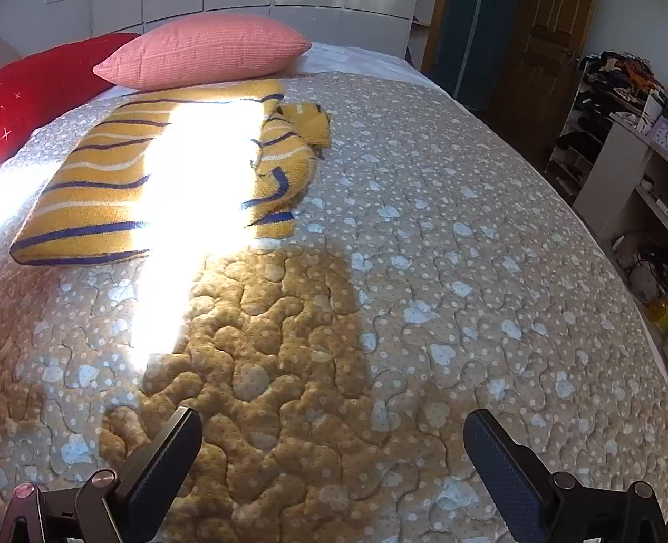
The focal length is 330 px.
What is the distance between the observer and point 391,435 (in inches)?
4.87

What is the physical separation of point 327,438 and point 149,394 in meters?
0.083

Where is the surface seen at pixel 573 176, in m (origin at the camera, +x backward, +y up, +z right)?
(-1.647, 0.689, 1.563)

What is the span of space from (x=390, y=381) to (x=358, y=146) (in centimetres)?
25.9

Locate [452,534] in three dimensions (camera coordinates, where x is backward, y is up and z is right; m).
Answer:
(-0.093, -0.105, 0.049)

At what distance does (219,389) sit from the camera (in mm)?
130

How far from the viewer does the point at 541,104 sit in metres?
1.901

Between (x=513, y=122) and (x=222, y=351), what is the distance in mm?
2981

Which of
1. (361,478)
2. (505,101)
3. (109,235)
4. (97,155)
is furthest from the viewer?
(505,101)

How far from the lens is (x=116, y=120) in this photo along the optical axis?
0.207 meters

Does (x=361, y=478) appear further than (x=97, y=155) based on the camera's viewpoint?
No

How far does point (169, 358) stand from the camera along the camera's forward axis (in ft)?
0.450

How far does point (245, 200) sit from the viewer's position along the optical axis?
6.25 inches

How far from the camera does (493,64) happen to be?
2371mm

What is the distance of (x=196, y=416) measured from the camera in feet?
0.315

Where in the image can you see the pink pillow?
(205, 49)

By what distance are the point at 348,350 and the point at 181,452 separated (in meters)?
0.091

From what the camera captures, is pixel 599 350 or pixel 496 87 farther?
pixel 496 87
